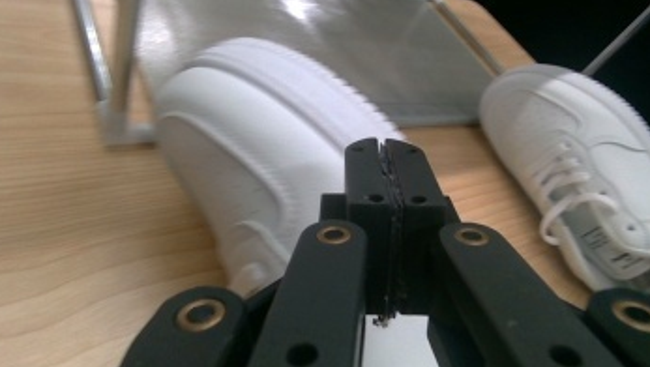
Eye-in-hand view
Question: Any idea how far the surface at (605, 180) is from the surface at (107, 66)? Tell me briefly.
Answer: 35.4 centimeters or so.

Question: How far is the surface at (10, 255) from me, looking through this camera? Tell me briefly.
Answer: Maybe 17.9 centimeters.

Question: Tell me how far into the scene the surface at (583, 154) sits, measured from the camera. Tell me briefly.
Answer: Approximately 30.8 centimeters.

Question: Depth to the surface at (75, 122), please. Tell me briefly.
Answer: About 23.0 centimeters.

